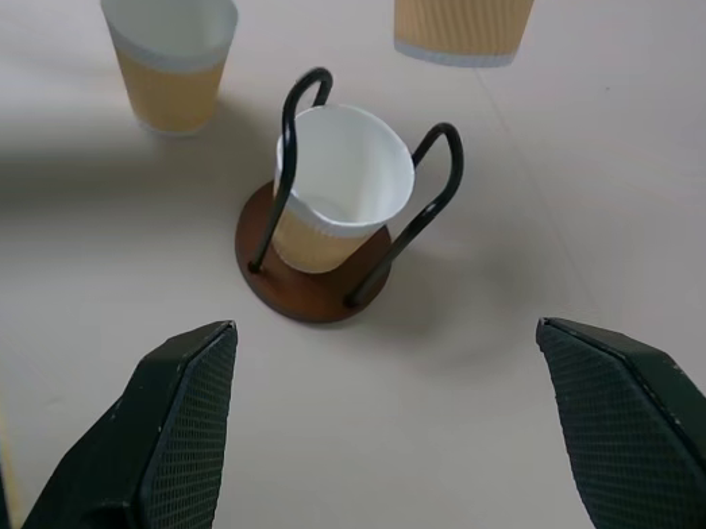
What's the depth to the surface at [386, 414]? [mm] Roughly is fine. Leave out the unit. Answer: 322
The surface at [35, 309] and the surface at [159, 312]: distance? [mm] Roughly is fine. Leave out the unit. Answer: 67
From the camera's point of view, which is nearer: the surface at [608, 269] or the surface at [35, 309]? Answer: surface at [35, 309]
